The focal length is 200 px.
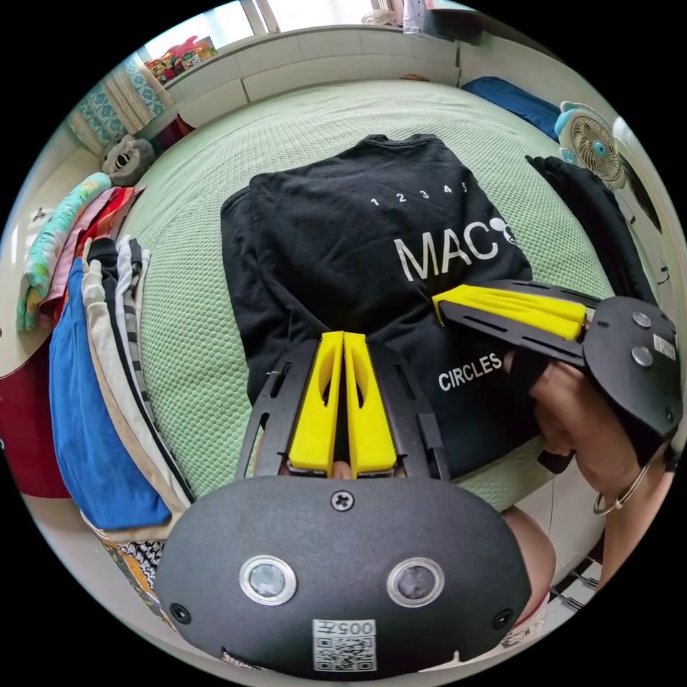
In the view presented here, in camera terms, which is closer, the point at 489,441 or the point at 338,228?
the point at 489,441

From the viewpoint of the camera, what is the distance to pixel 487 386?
0.427ft

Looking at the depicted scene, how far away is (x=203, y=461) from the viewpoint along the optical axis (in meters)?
0.148

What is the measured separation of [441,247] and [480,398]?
0.126 metres

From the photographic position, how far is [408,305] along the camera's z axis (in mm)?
149

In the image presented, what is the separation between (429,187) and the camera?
0.499 ft

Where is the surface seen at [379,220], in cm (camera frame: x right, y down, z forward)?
(2.9, -11.0, 15.1)

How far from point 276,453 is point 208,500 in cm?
2.9

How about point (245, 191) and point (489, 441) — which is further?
point (245, 191)

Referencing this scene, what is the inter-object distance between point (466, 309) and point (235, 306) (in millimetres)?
184

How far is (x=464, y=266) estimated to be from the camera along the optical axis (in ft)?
0.476

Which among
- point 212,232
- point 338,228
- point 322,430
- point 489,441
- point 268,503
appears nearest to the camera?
point 268,503

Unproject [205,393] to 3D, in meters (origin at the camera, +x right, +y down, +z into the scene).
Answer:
(-0.129, 0.042, 0.154)

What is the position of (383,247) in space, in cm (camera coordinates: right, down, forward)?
(2.9, -8.1, 14.7)

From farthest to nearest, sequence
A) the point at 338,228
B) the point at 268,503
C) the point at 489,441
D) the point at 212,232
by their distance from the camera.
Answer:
the point at 212,232 → the point at 338,228 → the point at 489,441 → the point at 268,503

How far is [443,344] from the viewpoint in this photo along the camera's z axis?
14.0cm

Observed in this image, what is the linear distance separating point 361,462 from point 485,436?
4.86 inches

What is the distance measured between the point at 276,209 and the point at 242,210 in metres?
0.045

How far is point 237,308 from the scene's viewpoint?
16.1 centimetres

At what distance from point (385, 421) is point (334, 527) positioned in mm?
44

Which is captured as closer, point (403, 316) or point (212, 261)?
point (403, 316)

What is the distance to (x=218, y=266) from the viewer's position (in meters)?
0.173

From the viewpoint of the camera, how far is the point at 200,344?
0.160 m
